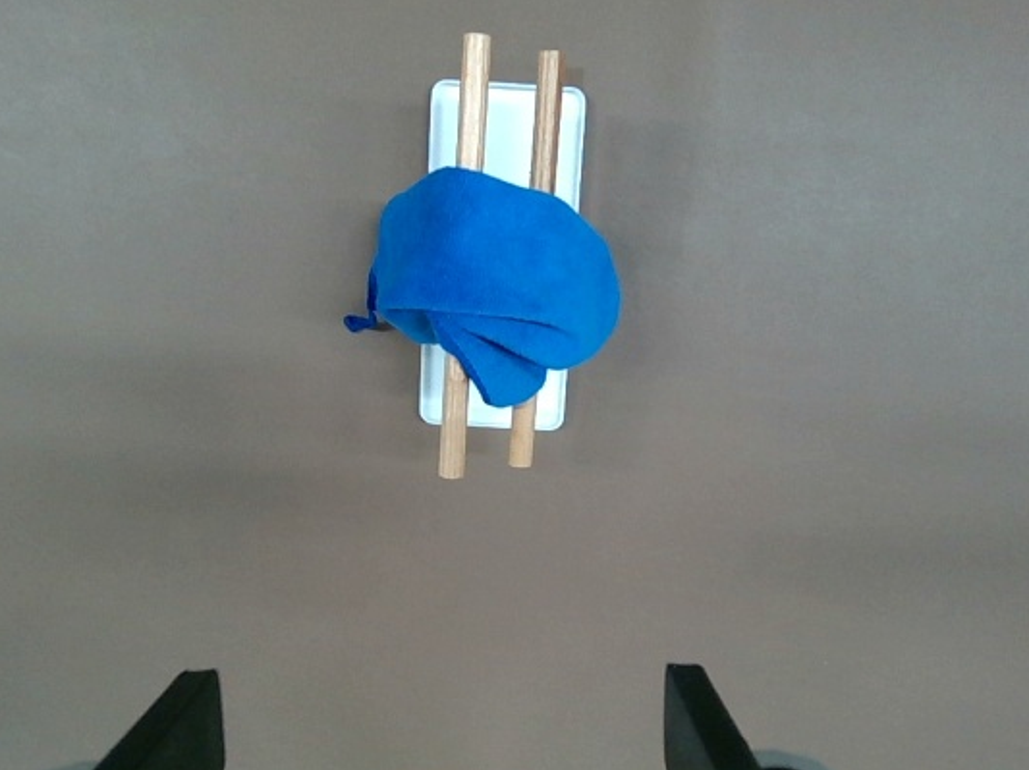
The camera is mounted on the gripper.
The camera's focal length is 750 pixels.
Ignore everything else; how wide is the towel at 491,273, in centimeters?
around 10.0 cm
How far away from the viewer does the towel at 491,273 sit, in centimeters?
around 39.5 cm
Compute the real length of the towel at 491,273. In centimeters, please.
around 15.2 cm
